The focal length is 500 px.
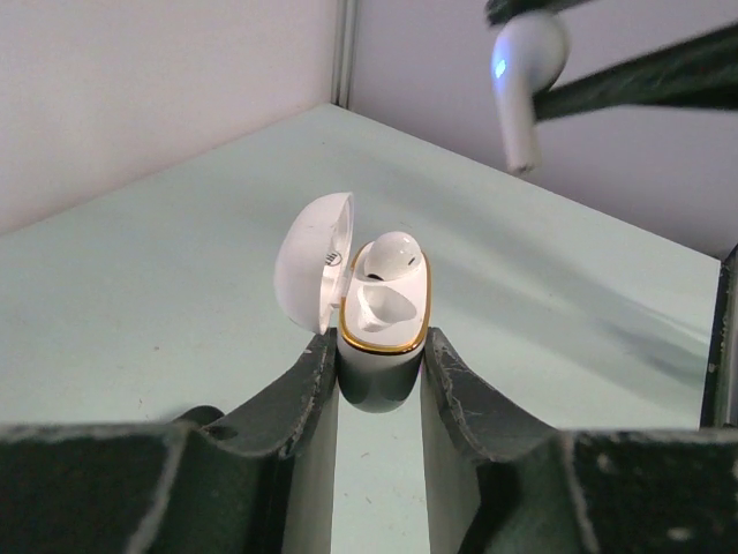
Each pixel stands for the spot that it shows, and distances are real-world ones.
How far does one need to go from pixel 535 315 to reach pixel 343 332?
0.476 m

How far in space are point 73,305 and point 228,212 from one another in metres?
0.211

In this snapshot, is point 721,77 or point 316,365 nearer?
point 721,77

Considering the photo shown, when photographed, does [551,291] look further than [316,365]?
Yes

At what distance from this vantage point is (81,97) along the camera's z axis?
1.848ft

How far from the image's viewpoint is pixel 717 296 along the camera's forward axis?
0.626 meters

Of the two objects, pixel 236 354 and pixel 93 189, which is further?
pixel 93 189

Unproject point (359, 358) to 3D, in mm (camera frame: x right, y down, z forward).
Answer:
(-2, 19, 119)

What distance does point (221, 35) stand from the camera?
68.7cm

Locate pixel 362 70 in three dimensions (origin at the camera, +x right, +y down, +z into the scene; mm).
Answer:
(-11, -388, 934)

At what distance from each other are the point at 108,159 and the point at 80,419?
1.160ft

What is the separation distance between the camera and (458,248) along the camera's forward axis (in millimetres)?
634

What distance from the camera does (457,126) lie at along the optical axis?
880mm

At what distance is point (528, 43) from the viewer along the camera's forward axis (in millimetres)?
93

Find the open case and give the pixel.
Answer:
(398,335)

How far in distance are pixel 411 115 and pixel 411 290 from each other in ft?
2.786

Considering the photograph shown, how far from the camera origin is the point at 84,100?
1.864 feet

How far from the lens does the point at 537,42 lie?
0.093 m

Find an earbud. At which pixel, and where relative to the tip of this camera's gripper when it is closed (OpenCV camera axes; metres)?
[525, 64], offset (0.025, -0.060, -0.056)
